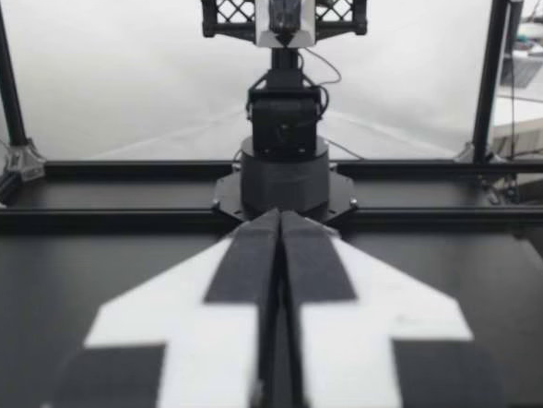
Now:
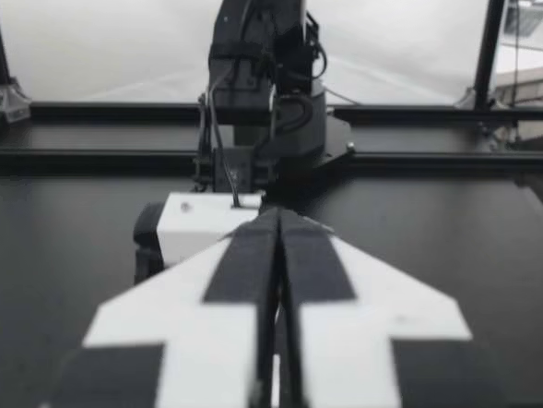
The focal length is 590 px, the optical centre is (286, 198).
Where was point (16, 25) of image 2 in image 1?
[32, 89]
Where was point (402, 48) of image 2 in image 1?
[402, 104]
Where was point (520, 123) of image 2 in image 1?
[518, 176]
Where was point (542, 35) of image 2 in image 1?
[539, 86]
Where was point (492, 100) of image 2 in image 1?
[491, 153]
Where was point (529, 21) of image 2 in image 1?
[526, 72]
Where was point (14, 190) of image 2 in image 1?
[29, 250]
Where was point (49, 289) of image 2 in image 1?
[63, 350]
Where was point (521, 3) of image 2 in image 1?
[517, 53]
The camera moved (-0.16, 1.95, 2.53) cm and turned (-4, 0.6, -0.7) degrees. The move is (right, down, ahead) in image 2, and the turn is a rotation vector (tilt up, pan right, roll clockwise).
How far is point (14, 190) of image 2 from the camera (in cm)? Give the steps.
Same point in image 1: (29, 250)
Lens distortion: small
Without the rotation = (29, 250) rotated by (4, -0.6, 0.7) degrees = (22, 206)
Shift in y = 206 - 190 = 16 px
Pixels from centre = 206 - 198 = 8 px
Depth = (focal length * move down - pixels from centre * move ahead) / shift = (590 * 1.95 - 8 * 2.53) / 16 = (1150.5 - 20.24) / 16 = 1130.26 / 16 = 70.6 cm
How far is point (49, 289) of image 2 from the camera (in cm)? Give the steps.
Same point in image 1: (63, 350)
Lens distortion: small
Without the rotation = (63, 350) rotated by (4, -0.6, 0.7) degrees = (58, 305)
Shift in y = 305 - 289 = 16 px
Pixels from centre = 305 - 198 = 107 px
Depth = (focal length * move down - pixels from centre * move ahead) / shift = (590 * 1.95 - 107 * 2.53) / 16 = (1150.5 - 270.71) / 16 = 879.79 / 16 = 55.0 cm
